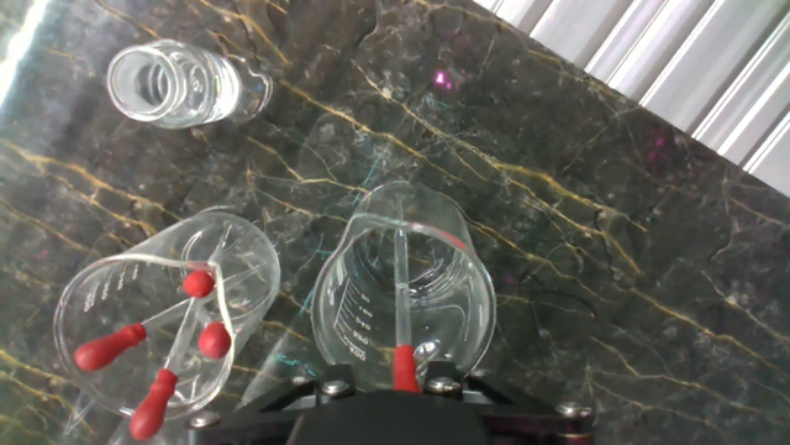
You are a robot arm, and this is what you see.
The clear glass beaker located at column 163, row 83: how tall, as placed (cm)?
I'd say 7.5 cm.

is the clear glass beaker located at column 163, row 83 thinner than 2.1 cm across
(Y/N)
N

